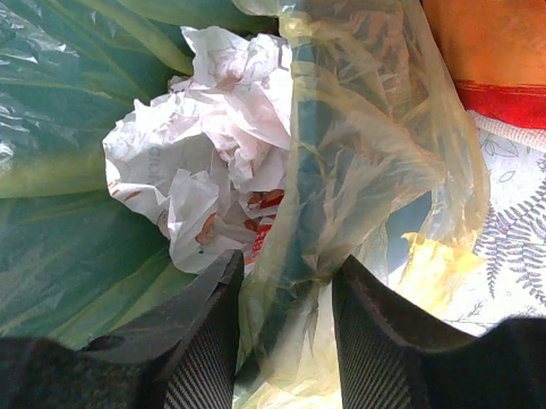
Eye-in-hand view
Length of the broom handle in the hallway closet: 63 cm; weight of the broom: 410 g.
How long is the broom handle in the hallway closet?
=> 63 cm
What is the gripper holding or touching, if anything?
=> A translucent yellowish plastic bag
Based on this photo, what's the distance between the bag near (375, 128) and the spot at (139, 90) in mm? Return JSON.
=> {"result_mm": 215}
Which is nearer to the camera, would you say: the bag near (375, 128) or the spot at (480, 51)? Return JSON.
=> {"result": "bag near (375, 128)"}
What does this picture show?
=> A black two-fingered gripper is at the edge of a translucent yellowish-green plastic bag with crumpled white paper inside, next to a white cloth with a dark leaf pattern and something orange and red.
